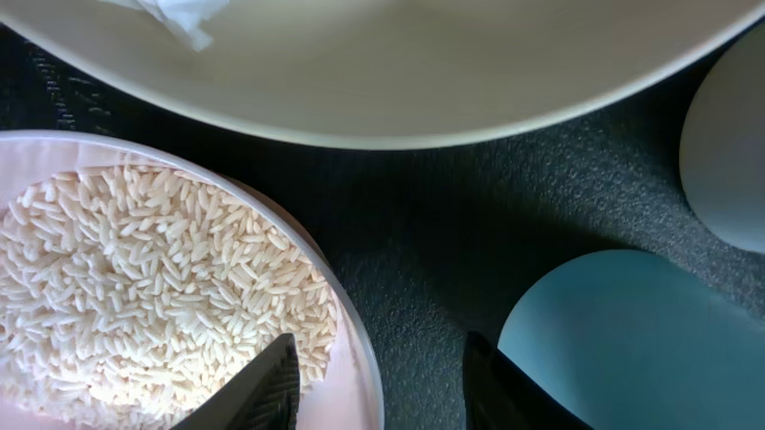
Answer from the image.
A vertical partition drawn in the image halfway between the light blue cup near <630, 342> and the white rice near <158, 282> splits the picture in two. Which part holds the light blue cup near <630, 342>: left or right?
Right.
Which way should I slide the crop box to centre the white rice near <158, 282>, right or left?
Left.
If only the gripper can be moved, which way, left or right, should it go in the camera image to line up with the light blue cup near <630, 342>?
Right.
